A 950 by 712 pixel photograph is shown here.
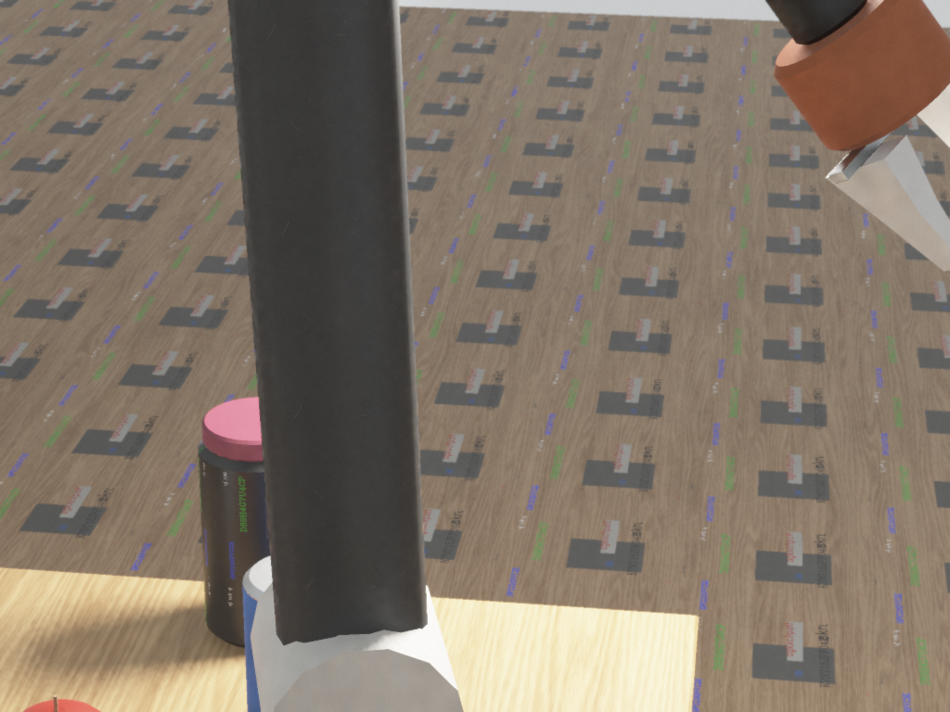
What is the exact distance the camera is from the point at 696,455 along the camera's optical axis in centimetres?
342.8

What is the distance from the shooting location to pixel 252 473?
4.812 feet

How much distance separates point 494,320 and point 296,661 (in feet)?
9.075

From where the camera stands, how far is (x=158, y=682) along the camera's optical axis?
1484mm

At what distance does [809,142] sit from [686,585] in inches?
78.65

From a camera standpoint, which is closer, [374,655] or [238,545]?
[374,655]

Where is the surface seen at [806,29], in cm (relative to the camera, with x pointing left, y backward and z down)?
(-16.4, -113.1, -16.2)

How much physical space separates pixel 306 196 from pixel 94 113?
403.7 cm

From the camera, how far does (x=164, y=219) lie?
172.48 inches

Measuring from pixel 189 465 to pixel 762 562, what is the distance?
2.833 feet

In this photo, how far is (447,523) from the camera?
126.74 inches

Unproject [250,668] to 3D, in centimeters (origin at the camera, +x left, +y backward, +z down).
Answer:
(13.5, -137.4, 18.8)

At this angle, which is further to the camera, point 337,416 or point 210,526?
point 210,526

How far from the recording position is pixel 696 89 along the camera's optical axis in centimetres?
521.4

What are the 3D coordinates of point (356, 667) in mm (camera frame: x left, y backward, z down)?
(60, -1153, 157)

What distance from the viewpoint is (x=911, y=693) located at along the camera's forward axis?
2807 millimetres

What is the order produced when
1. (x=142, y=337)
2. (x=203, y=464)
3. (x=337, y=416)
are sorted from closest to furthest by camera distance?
(x=337, y=416), (x=203, y=464), (x=142, y=337)

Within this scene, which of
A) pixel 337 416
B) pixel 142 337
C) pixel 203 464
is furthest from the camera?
pixel 142 337

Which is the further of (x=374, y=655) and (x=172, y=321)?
(x=172, y=321)

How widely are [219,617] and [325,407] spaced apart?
1.453 ft

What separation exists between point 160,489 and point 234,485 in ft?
6.120

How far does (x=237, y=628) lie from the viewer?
1.514 meters

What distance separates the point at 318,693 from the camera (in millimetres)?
1156
